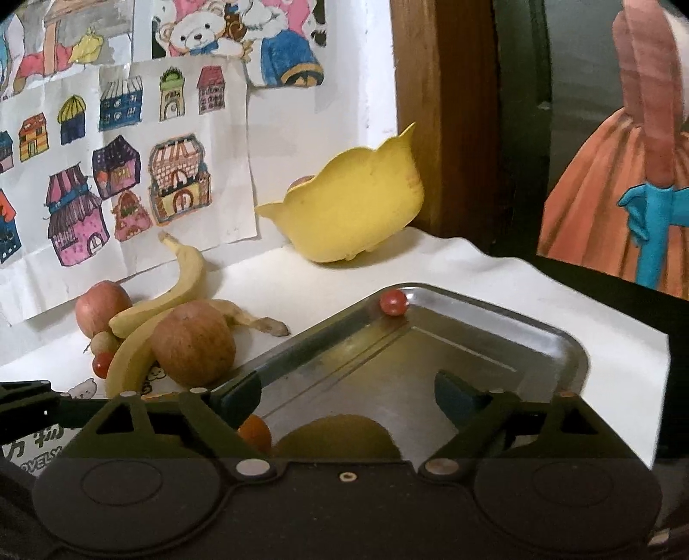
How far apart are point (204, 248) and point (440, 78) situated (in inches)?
16.04

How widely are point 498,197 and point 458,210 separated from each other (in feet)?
0.526

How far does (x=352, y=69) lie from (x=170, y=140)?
0.312 m

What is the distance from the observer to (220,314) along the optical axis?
23.0 centimetres

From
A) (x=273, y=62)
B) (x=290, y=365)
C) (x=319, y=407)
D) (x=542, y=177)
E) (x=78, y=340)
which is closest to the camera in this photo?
(x=319, y=407)

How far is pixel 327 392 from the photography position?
0.219 m

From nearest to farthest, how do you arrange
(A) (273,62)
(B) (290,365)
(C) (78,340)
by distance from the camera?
(B) (290,365) < (C) (78,340) < (A) (273,62)

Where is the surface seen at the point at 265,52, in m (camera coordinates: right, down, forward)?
(-0.112, -0.332, 0.333)

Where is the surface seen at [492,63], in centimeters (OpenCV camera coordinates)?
(27.1, -44.0, 44.4)

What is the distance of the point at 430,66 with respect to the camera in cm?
36.6

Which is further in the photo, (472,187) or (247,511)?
(472,187)

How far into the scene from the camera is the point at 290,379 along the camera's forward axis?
233 mm

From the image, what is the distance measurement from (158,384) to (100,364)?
0.215 feet

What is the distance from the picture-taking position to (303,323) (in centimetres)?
29.9

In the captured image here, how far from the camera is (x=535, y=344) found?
0.230 meters

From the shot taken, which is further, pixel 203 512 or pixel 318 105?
pixel 318 105

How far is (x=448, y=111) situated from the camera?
40.7cm

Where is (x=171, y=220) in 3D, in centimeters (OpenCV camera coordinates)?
(-21.9, -9.5, 34.8)

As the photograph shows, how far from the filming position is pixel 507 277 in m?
0.342

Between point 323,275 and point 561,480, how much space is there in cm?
35.0

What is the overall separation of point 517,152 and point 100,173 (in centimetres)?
68.3

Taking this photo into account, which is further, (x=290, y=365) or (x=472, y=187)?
(x=472, y=187)

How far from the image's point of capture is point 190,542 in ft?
0.104
